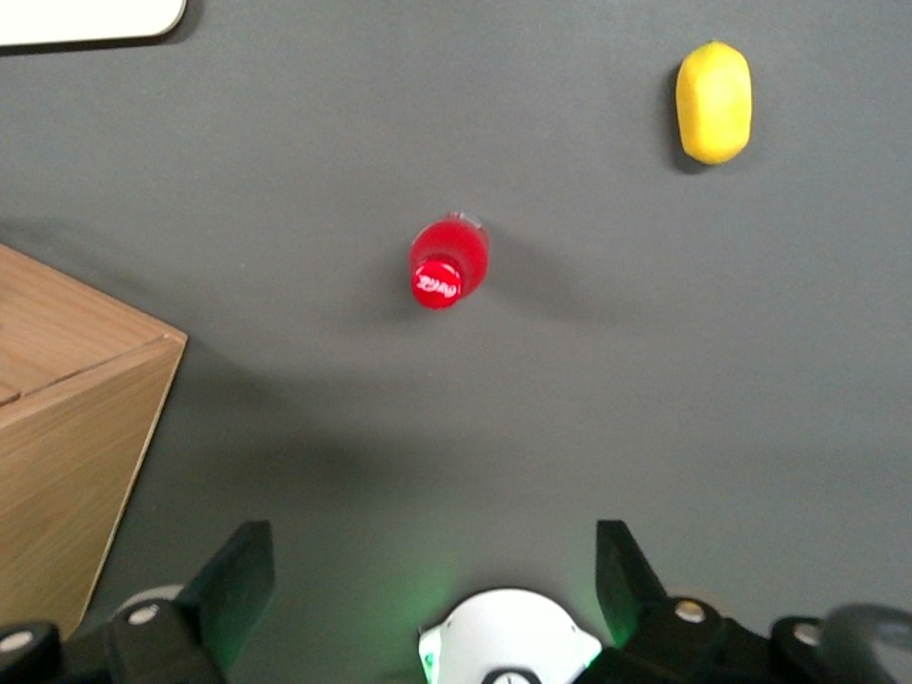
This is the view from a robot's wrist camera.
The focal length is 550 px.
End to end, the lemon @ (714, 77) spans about 82 millimeters.
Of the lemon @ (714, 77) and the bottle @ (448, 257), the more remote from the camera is the lemon.
